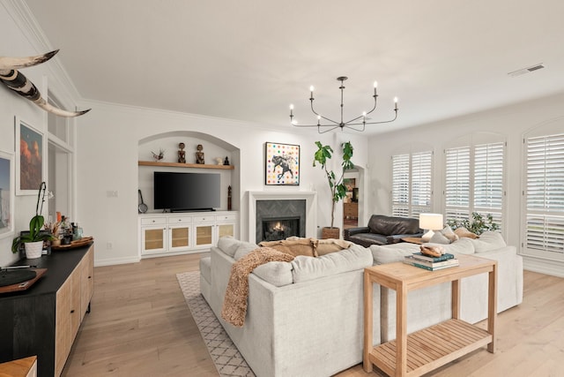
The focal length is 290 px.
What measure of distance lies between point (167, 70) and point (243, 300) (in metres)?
2.89

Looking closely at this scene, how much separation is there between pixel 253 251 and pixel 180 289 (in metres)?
1.99

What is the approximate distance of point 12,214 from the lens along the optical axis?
7.47ft

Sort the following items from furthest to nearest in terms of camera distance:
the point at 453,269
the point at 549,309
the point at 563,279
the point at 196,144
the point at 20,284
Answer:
the point at 196,144 > the point at 563,279 > the point at 549,309 > the point at 453,269 > the point at 20,284

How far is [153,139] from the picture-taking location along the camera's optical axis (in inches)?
224

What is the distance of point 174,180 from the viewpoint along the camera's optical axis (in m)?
5.69

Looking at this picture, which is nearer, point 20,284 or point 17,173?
point 20,284

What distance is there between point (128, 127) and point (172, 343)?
394 centimetres

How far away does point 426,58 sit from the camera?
10.3ft

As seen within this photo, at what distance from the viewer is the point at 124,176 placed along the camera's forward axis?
16.4 feet

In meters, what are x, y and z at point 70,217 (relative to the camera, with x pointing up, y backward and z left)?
(-0.45, -4.46, 3.30)

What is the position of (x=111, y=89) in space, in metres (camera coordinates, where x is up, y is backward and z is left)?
(1.45, -4.20, 2.51)

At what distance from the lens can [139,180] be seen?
558 cm

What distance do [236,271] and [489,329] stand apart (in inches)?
83.7

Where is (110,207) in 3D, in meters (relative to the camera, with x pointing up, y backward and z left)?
(-0.32, -4.90, 2.95)

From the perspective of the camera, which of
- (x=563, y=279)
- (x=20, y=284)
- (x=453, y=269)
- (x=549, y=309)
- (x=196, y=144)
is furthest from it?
(x=196, y=144)

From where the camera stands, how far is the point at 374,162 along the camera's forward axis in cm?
759

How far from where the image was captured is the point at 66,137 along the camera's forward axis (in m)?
4.31

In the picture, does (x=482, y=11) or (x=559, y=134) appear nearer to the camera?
(x=482, y=11)

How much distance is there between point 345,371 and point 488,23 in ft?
10.1

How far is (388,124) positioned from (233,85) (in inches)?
153

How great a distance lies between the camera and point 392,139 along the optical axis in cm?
712

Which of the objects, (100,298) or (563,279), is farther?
(563,279)
